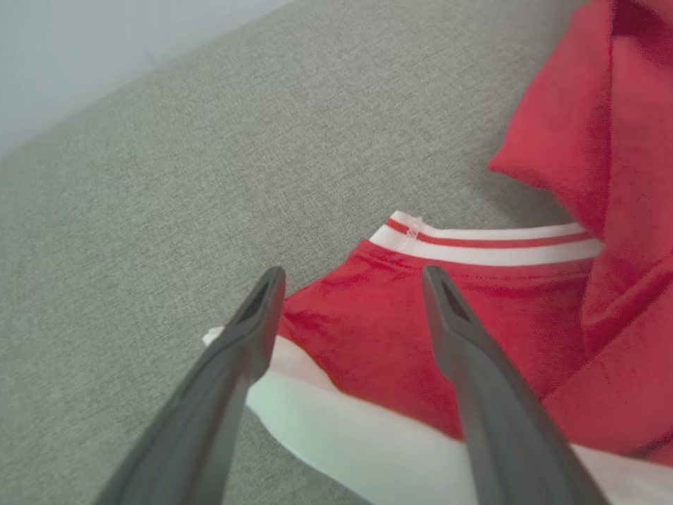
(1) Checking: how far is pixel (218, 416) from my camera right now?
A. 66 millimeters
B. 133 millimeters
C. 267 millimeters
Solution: A
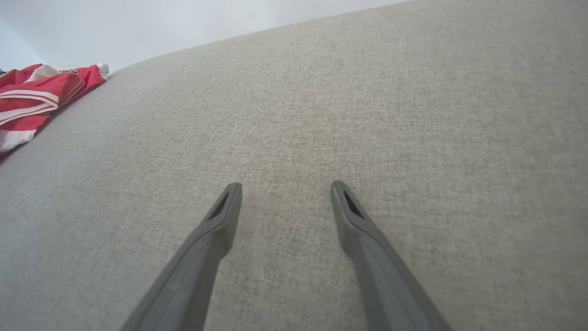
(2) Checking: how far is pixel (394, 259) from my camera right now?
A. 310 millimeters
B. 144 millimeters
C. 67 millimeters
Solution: C
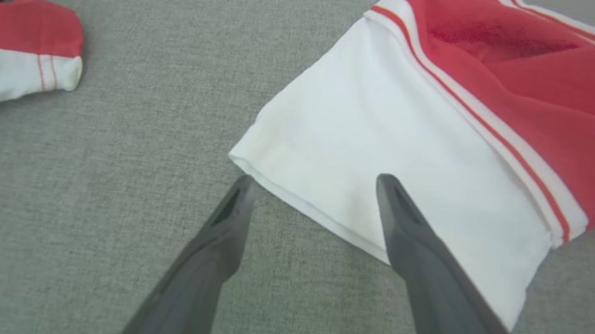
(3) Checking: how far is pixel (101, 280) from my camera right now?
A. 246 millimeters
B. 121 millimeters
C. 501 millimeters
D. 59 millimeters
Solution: B
